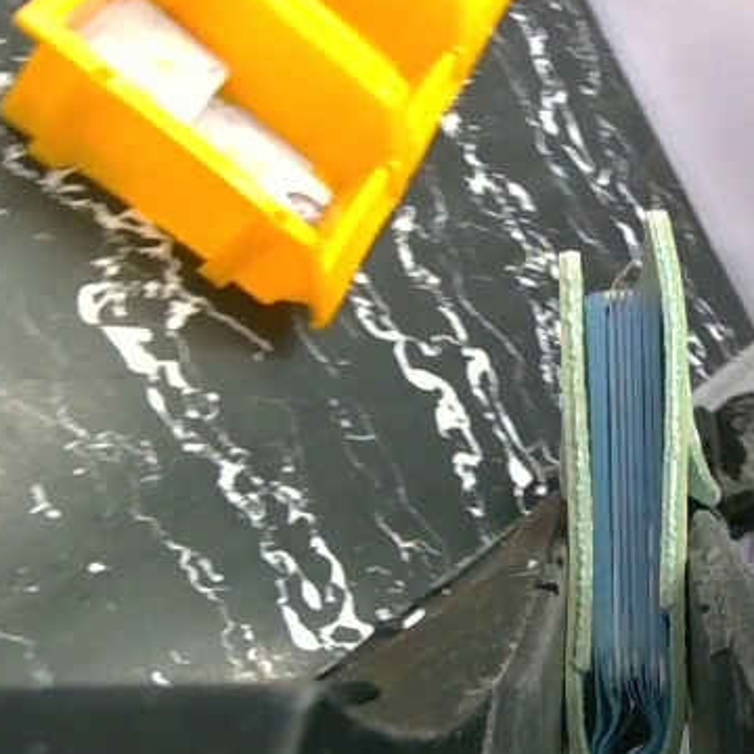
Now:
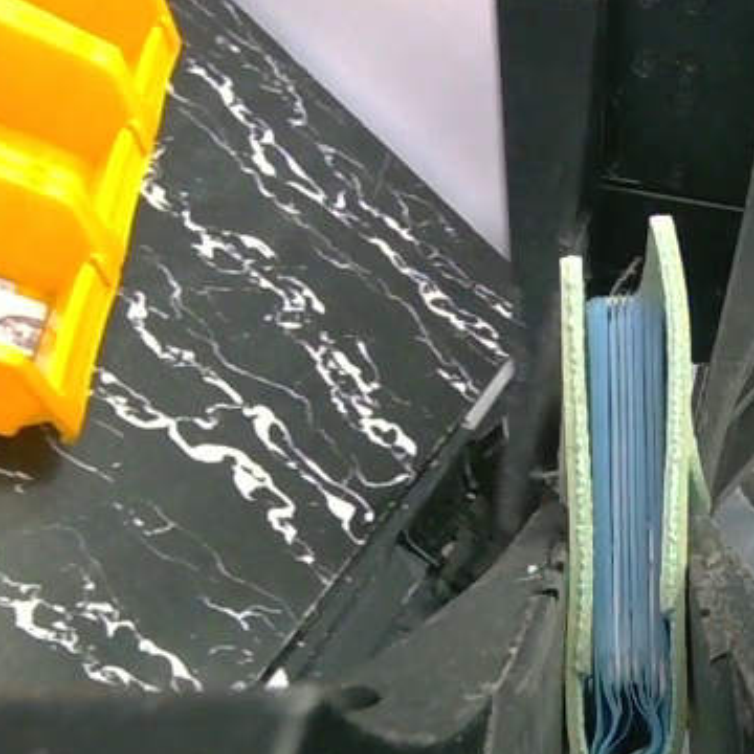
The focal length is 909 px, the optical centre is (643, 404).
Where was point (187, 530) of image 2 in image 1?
[383, 446]
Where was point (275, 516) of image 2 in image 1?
[461, 460]
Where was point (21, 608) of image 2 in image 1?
[227, 469]
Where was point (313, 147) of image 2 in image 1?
[594, 119]
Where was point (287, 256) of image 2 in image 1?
[543, 215]
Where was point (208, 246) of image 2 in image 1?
[479, 182]
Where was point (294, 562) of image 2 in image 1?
[463, 510]
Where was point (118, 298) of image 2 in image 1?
[395, 207]
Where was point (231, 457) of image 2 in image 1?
[440, 390]
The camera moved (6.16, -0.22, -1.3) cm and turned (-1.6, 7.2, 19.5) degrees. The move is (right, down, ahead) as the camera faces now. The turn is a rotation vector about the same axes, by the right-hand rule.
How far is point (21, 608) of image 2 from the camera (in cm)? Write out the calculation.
Same point in image 1: (227, 469)
Lens distortion: too large to triangulate
Depth ≈ 43.0 cm
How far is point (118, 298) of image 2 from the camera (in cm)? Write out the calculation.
Same point in image 1: (395, 207)
Lens distortion: small
With the camera's turn undone = (395, 207) rotated by (1.6, -7.2, -19.5) degrees = (208, 290)
Shift in x = 208 − 118 = 90 px
Pixels from centre = 208 − 643 = -435 px
Depth = (focal length × move right − pixels from centre × move ahead) / shift = (909 × 6.16 − (-435) × (-1.3)) / 90 = (5599.44 − 565.5) / 90 = 5033.94 / 90 = 55.9 cm
